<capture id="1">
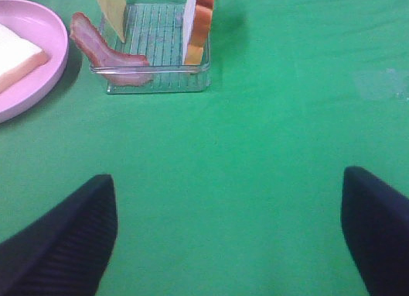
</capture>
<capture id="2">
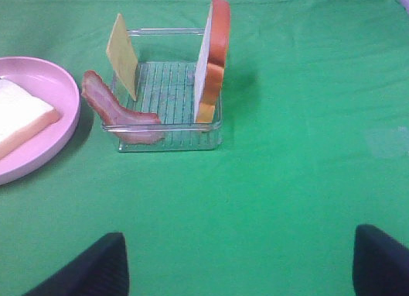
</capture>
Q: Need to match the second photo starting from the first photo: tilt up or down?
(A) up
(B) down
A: A
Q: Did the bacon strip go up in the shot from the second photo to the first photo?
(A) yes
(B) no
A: A
